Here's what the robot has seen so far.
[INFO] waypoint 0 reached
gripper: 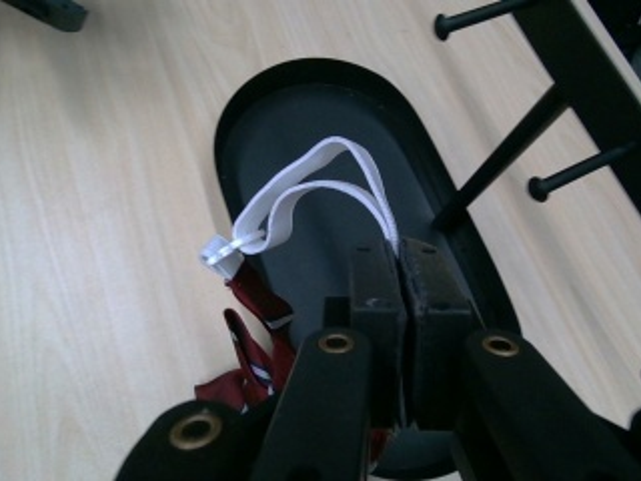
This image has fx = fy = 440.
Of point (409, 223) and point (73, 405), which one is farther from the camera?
point (409, 223)
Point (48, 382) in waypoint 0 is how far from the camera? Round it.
28 centimeters
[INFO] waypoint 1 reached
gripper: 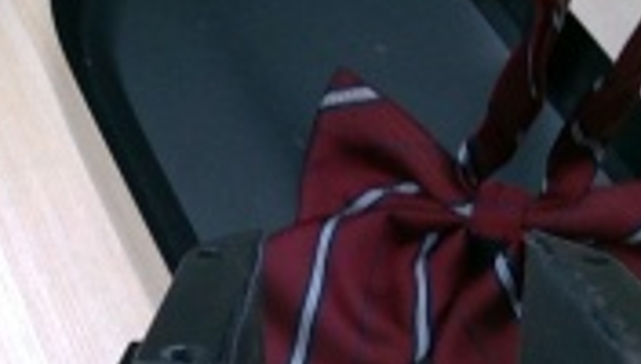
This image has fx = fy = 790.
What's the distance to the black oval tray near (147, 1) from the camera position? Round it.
32 centimeters
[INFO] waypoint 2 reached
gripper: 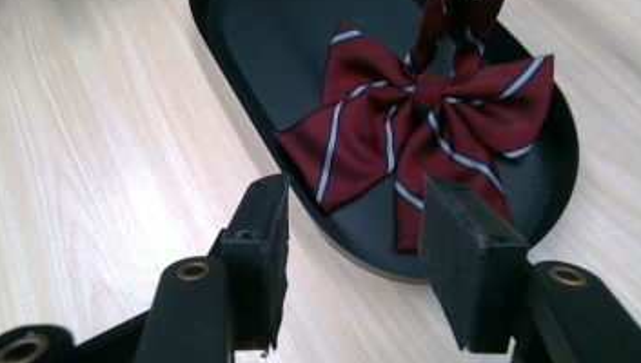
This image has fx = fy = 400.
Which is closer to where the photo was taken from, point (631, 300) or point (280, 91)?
point (631, 300)
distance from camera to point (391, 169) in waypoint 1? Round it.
26 centimeters
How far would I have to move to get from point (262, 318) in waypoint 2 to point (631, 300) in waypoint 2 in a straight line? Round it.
22 centimeters
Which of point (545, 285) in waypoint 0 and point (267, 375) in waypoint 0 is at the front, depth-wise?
point (267, 375) in waypoint 0
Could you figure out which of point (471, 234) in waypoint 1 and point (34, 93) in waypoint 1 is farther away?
point (34, 93) in waypoint 1
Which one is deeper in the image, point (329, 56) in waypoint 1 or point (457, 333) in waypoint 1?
point (329, 56) in waypoint 1
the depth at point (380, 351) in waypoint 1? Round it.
25 centimeters
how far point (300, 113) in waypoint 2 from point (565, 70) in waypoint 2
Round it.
17 centimeters
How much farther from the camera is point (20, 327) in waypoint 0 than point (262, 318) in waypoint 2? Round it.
21 centimeters
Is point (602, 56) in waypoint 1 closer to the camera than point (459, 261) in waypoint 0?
yes
